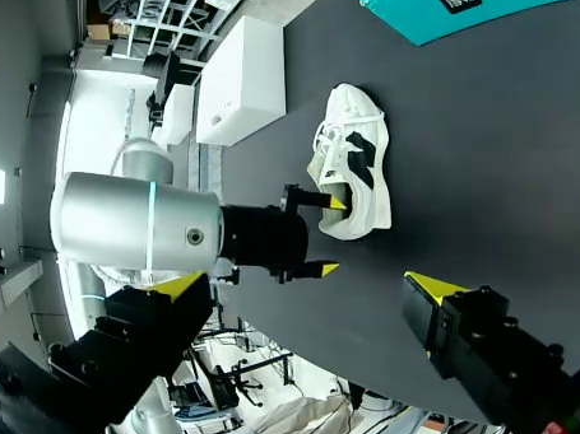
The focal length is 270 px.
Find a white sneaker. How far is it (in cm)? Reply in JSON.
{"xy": [352, 140], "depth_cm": 44.0}
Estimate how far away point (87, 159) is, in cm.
342.7
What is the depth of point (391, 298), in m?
0.434
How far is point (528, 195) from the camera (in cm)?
26.9
